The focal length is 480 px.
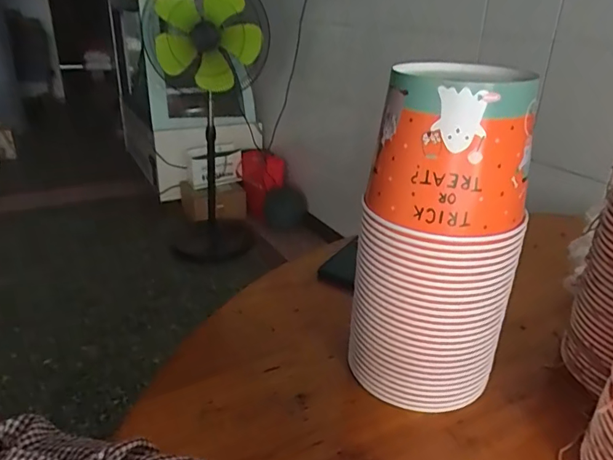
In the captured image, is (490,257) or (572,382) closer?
(490,257)

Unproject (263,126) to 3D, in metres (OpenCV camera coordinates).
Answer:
(-0.232, -0.560, 2.609)

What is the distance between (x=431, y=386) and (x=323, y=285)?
10.62 inches

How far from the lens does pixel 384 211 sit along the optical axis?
45.0cm

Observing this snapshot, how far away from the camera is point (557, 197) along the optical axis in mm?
1462

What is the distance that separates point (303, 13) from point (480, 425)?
75.03 inches

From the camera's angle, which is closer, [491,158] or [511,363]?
[491,158]

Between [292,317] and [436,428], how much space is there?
0.243 m

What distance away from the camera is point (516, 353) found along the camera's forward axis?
0.602 metres

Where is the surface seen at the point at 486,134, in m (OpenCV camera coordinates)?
(0.147, -0.078, 0.392)

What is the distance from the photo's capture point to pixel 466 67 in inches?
19.23

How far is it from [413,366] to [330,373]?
102mm

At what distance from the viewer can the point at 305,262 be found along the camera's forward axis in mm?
800

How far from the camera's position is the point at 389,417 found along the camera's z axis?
1.666ft

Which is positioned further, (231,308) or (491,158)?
(231,308)

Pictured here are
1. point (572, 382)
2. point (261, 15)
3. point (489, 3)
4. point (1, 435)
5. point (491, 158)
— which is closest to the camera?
point (1, 435)

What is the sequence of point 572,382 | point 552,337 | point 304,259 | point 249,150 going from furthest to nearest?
1. point 249,150
2. point 304,259
3. point 552,337
4. point 572,382

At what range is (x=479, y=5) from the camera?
1.411m

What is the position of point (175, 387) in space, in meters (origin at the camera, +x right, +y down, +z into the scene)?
(-0.147, 0.176, 0.539)

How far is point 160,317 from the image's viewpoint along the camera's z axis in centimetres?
182.0

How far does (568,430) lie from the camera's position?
498mm

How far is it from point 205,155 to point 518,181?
7.736ft

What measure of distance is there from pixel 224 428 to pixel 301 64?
2.033 meters
